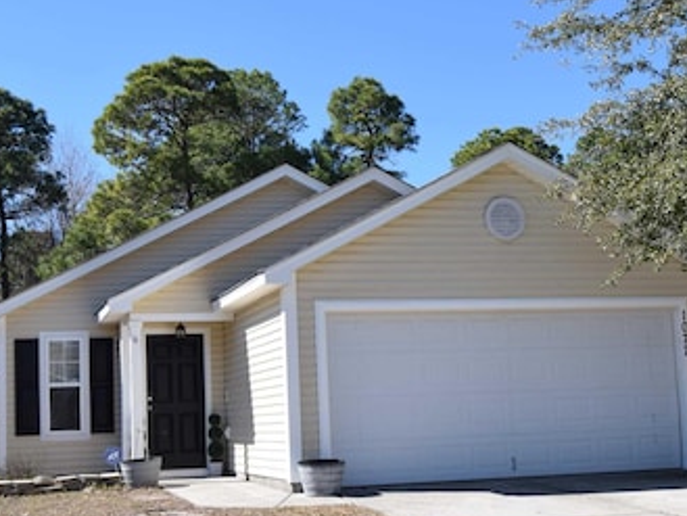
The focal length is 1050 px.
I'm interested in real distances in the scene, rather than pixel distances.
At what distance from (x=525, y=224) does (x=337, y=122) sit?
23409mm

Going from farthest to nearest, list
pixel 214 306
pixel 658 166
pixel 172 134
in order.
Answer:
pixel 172 134
pixel 214 306
pixel 658 166

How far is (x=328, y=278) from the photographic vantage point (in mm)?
13476

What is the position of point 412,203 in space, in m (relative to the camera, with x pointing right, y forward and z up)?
(0.90, 13.82, 0.71)

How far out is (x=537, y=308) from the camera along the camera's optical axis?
14.2 meters

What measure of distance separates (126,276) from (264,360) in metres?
4.60

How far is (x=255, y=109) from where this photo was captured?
35.5 metres

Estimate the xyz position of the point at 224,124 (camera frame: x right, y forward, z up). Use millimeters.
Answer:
(-3861, 33916, 4322)

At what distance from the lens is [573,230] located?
14624mm

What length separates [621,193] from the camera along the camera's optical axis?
40.8 ft

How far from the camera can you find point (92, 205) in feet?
111

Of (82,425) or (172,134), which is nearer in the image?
(82,425)

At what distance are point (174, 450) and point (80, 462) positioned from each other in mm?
1730

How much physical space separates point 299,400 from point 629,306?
4.86m

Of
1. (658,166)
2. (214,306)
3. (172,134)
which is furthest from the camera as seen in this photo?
(172,134)

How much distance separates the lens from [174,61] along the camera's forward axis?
33955 millimetres

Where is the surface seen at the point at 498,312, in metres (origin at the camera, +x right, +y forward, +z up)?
(2.08, 14.17, -0.73)

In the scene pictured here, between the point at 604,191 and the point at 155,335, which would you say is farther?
the point at 155,335

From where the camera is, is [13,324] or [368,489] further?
[13,324]

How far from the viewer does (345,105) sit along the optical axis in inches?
1464

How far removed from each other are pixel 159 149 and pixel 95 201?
2727mm

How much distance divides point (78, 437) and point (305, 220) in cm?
523

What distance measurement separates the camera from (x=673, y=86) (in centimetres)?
1194
